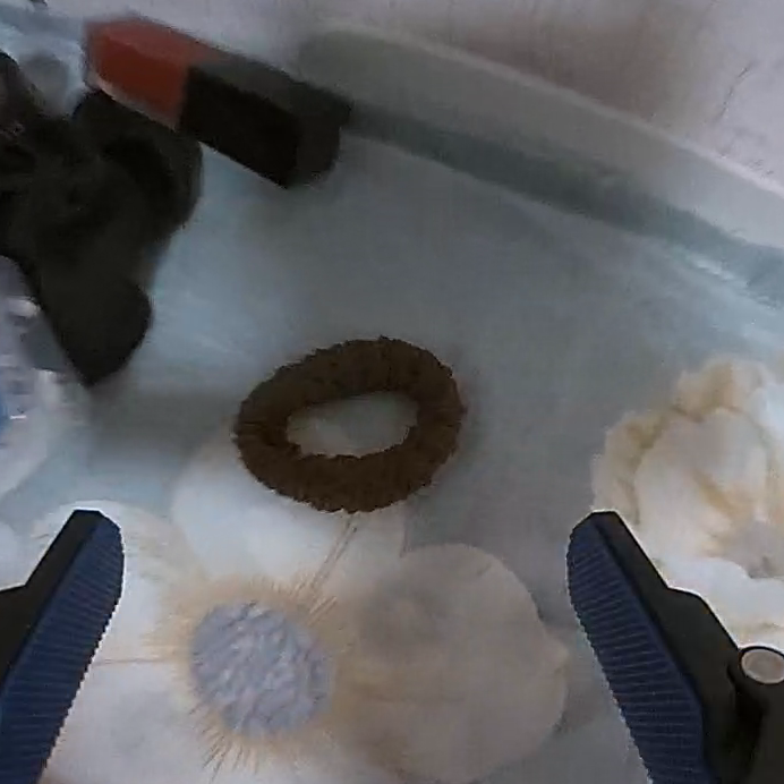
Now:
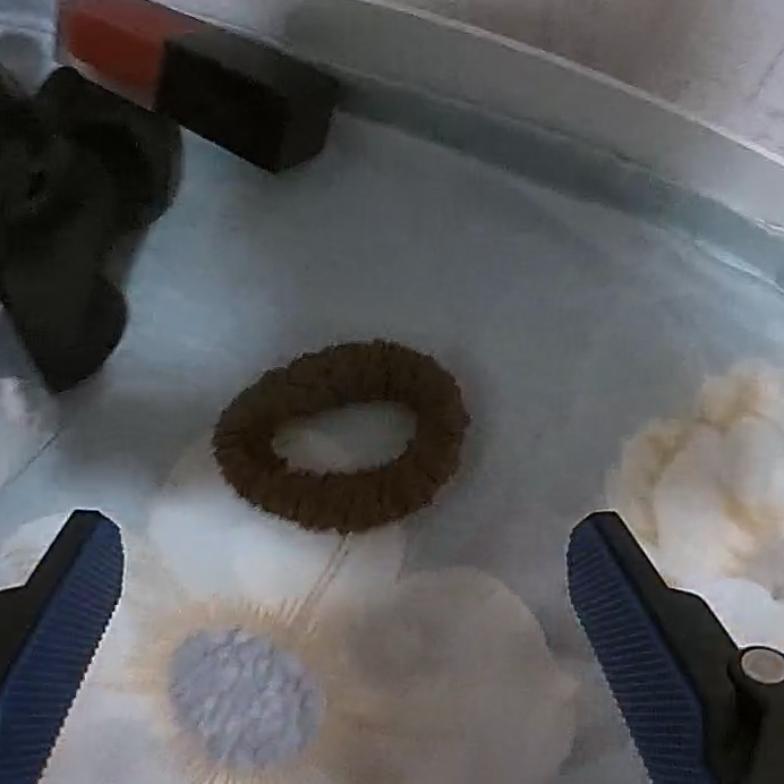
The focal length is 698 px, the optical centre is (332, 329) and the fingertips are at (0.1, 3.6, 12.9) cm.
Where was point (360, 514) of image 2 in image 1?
[367, 496]
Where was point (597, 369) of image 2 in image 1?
[582, 364]
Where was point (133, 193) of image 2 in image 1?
[157, 205]
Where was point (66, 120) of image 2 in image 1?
[100, 139]
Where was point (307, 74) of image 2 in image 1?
[318, 98]
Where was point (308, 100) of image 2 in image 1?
[318, 121]
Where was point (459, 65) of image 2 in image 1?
[456, 91]
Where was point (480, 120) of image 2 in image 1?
[475, 141]
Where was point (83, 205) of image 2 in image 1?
[113, 215]
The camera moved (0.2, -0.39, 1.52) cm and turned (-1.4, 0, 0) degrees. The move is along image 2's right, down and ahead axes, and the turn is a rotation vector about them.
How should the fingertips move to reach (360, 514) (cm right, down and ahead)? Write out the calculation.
In image 1: (367, 496)
Lens distortion: small
Corrected for the turn = (367, 496) rotated by (1.4, 0, 0) degrees = (367, 478)
Shift in y = 478 - 514 = -36 px
Pixels from centre = 478 - 329 = 149 px
Depth = (focal length * move down - pixels from centre * move ahead) / shift = (698 * (-0.39) - 149 * 1.52) / (-36) = (-272.22 - 226.48) / (-36) = -498.7 / (-36) = 13.9 cm
Right of the camera: about 0.6 cm
Down from the camera: about 3.8 cm
From the fingertips = (right, down, depth) - fingertips = (0.6, 3.8, 13.9) - (0.1, 3.6, 12.9) = (0.5, 0.2, 1.0) cm
Would the fingertips close on that exact spot? maybe
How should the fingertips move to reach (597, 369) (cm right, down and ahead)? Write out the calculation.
In image 1: (582, 364)
Lens distortion: small
Corrected for the turn = (582, 364) rotated by (1.4, 0, 0) degrees = (582, 347)
Shift in y = 347 - 369 = -22 px
Pixels from centre = 347 - 329 = 18 px
Depth = (focal length * move down - pixels from centre * move ahead) / shift = (698 * (-0.39) - 18 * 1.52) / (-22) = (-272.22 - 27.36) / (-22) = -299.58 / (-22) = 13.6 cm
Right of the camera: about 5.5 cm
Down from the camera: about 0.8 cm
From the fingertips = (right, down, depth) - fingertips = (5.5, 0.8, 13.6) - (0.1, 3.6, 12.9) = (5.4, -2.8, 0.7) cm
Would the fingertips close on that exact spot? no
